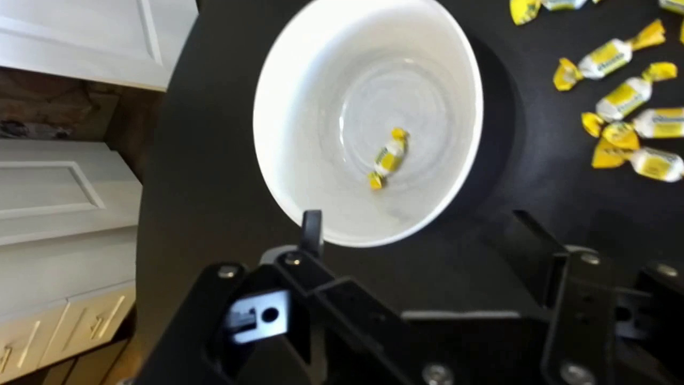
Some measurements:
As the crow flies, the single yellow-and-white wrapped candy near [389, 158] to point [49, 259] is 1.6 m.
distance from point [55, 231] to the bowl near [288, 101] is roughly 1.4 m
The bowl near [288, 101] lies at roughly 0.3 m from the camera.
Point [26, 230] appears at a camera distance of 1.3 m.
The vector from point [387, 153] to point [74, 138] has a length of 2.1 m.
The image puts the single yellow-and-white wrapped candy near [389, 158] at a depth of 0.3 m.
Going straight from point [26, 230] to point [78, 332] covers 0.5 m.
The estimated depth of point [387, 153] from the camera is 0.3 m.
